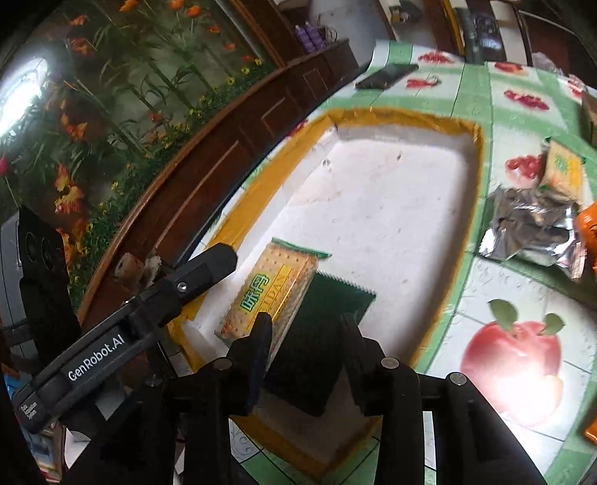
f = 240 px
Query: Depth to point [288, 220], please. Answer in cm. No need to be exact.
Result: 25 cm
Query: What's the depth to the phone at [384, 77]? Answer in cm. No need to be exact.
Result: 38 cm
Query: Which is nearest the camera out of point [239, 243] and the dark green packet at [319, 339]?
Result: the dark green packet at [319, 339]
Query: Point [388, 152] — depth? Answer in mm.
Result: 236 mm
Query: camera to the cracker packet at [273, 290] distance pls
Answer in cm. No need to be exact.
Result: 18 cm
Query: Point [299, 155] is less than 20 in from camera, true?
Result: yep
